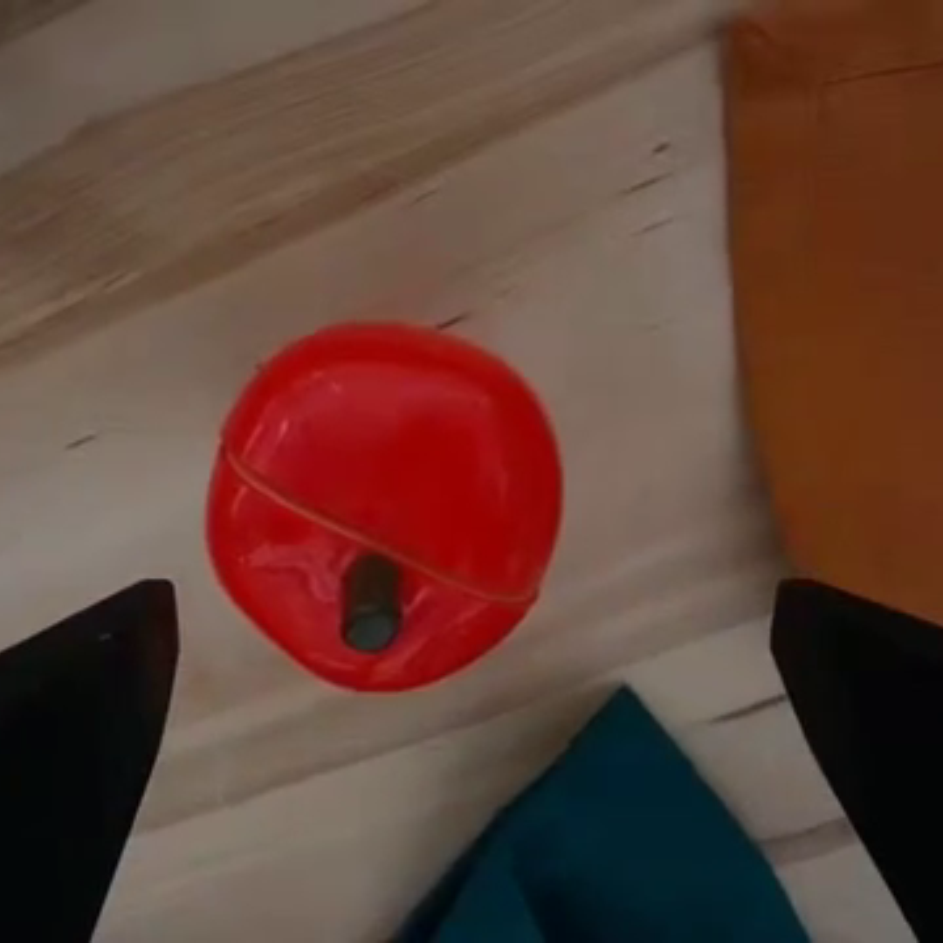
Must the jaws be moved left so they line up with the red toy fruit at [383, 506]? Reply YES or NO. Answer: YES
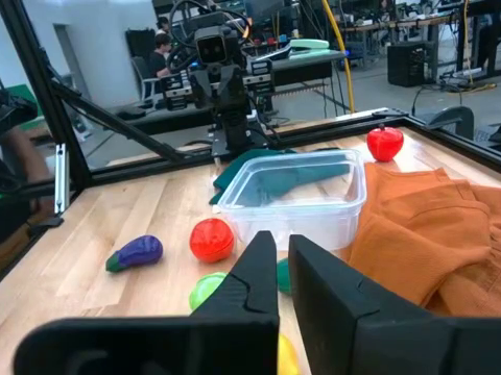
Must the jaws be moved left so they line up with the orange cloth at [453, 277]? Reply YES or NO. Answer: NO
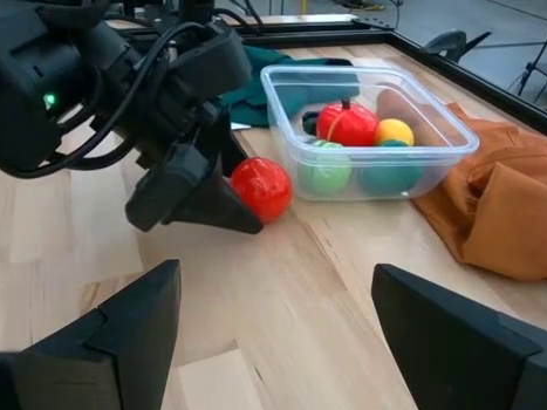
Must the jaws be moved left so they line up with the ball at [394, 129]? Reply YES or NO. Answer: NO
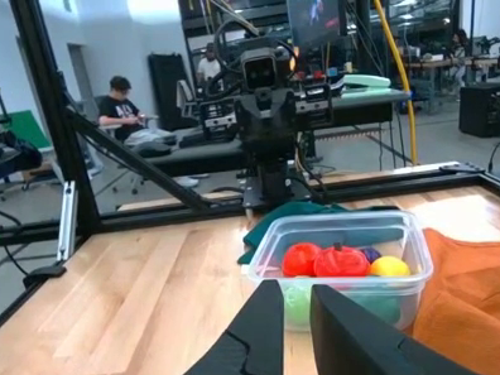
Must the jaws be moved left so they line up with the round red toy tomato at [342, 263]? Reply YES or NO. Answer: NO
